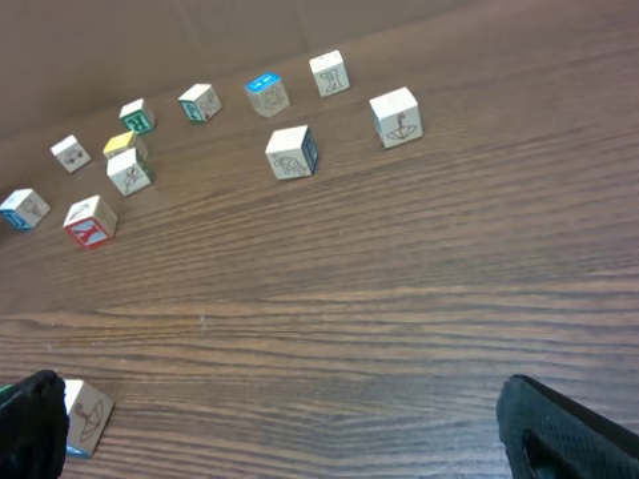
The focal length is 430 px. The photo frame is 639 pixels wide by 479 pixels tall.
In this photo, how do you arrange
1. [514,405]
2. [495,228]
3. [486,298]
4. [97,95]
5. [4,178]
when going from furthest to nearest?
1. [97,95]
2. [4,178]
3. [495,228]
4. [486,298]
5. [514,405]

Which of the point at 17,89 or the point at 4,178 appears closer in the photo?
the point at 4,178

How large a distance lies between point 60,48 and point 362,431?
64.5cm

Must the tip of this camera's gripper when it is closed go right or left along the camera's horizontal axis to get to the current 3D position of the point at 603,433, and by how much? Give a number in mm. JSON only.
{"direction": "right", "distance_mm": 51}

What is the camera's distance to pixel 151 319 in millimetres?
287

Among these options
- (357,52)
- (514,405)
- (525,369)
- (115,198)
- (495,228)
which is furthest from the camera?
(357,52)

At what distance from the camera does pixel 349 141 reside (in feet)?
1.187

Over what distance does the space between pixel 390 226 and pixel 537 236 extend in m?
0.083

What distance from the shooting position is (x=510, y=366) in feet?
0.650

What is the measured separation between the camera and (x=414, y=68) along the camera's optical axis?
414 millimetres

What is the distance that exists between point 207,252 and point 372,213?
12.5cm

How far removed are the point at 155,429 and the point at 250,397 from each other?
0.186 feet

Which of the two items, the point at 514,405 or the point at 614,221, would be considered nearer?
the point at 514,405

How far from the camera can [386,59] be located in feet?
1.464

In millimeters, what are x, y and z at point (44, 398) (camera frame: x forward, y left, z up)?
(83, 55, -32)

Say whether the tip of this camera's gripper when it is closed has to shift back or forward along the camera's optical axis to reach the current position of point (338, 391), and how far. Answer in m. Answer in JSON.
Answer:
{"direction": "forward", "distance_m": 0.119}

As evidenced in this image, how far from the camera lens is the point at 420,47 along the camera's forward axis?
1.446 feet

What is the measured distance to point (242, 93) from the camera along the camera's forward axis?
0.501 meters

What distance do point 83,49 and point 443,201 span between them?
1.820 feet

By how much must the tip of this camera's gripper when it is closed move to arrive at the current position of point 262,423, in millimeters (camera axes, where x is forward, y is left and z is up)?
(119, 22, -57)

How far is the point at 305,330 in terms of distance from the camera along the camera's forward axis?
0.244m

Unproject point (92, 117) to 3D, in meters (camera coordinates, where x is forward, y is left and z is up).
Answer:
(0.624, 0.340, 0.183)

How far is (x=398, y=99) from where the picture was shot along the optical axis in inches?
12.88

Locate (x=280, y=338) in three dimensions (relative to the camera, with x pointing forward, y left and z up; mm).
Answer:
(245, 23, -56)

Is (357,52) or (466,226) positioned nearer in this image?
(466,226)

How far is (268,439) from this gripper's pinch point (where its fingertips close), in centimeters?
13.0

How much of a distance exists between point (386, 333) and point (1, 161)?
2.181 ft
